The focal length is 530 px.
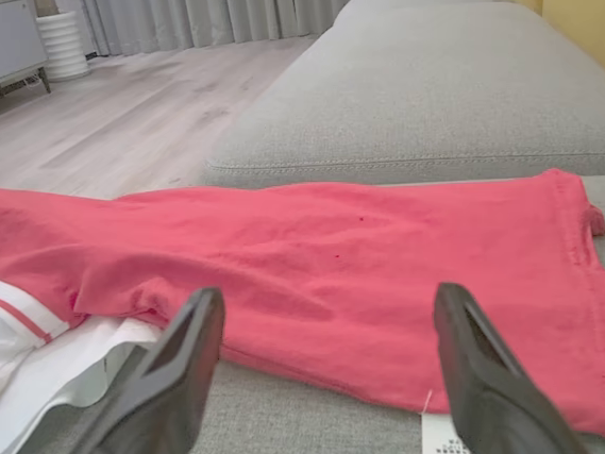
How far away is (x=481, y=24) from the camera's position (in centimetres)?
103.9

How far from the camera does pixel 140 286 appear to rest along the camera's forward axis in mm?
251

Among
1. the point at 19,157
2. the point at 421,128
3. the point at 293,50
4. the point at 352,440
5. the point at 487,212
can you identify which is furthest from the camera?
the point at 293,50

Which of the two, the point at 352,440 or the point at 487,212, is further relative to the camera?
the point at 487,212

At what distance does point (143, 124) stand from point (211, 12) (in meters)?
1.916

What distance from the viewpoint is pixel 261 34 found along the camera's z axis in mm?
3704

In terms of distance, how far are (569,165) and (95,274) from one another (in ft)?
1.519

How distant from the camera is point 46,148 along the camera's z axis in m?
2.010

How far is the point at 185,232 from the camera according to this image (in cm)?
31.3

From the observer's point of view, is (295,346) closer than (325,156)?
Yes

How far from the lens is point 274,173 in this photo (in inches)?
23.32

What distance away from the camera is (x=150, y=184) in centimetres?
153.2

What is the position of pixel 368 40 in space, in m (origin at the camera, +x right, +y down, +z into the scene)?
(0.124, -0.349, 1.000)

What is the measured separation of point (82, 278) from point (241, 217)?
97mm

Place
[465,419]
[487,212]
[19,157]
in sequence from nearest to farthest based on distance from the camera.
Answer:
[465,419], [487,212], [19,157]

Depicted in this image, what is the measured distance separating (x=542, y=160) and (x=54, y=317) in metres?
0.467

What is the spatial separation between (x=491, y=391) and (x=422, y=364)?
0.442ft

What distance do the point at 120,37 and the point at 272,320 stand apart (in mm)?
4123

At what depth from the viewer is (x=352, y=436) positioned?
18.9 centimetres

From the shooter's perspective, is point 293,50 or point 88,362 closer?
point 88,362

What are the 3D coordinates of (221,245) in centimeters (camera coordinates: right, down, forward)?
(-4.5, 1.0, 29.6)

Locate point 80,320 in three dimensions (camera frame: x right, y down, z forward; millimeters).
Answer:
(-115, 49, 271)

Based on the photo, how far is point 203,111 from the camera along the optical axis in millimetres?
2196
